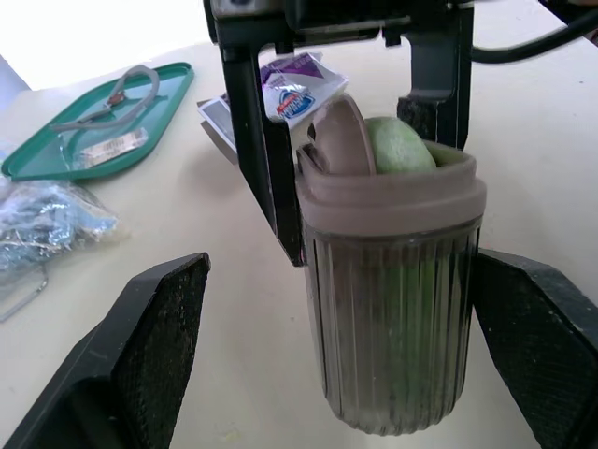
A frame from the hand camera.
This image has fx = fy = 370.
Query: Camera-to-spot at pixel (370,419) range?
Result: Around 92 mm.
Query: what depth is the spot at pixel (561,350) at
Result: Around 62 mm.
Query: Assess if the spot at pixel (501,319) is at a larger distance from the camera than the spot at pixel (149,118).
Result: No.
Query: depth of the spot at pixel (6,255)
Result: Around 303 mm.
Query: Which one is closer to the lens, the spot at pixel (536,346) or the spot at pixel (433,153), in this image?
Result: The spot at pixel (536,346).
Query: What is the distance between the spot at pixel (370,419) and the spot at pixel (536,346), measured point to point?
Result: Around 45 mm.
